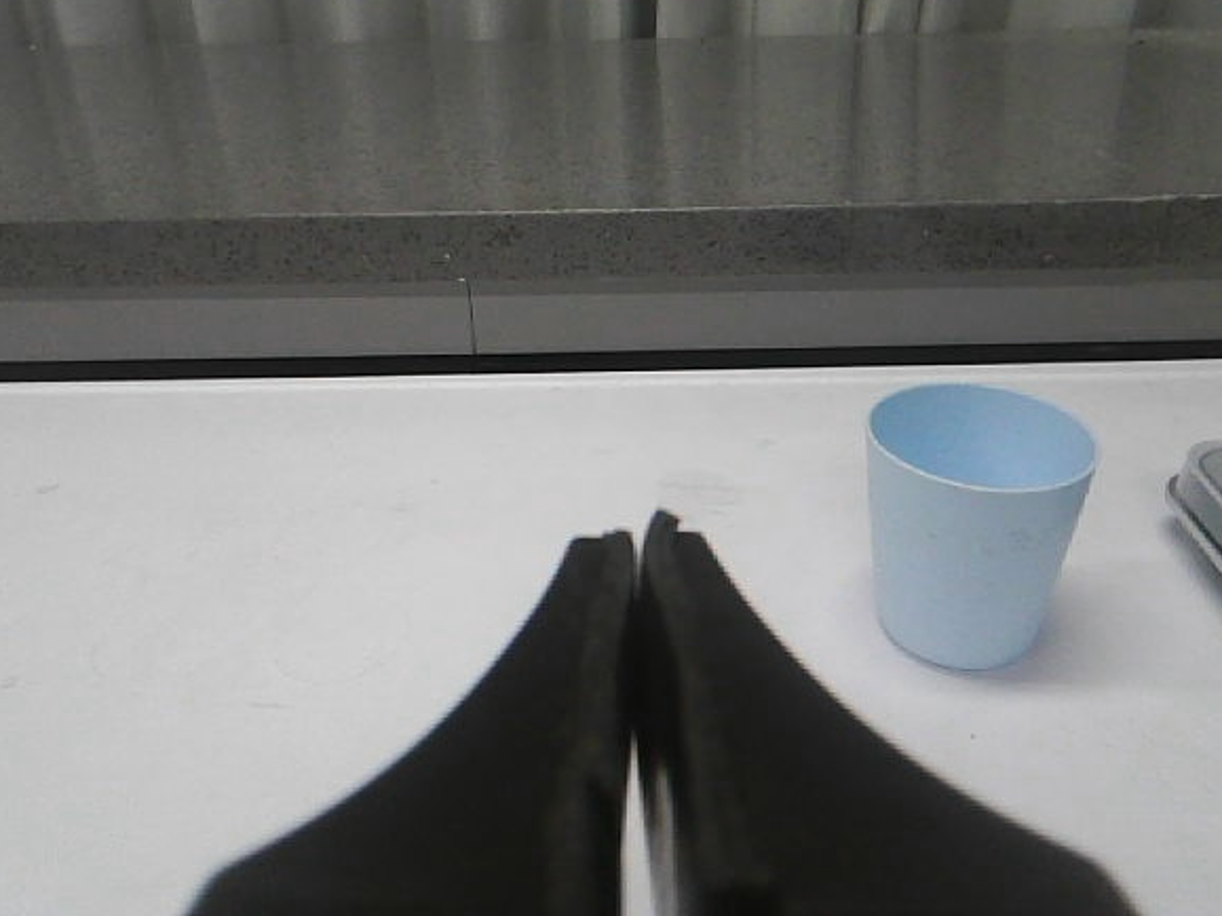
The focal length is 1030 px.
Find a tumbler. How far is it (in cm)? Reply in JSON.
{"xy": [976, 520], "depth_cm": 33.3}
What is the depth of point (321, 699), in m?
0.361
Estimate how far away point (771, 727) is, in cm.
7.6
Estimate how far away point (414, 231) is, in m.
0.554
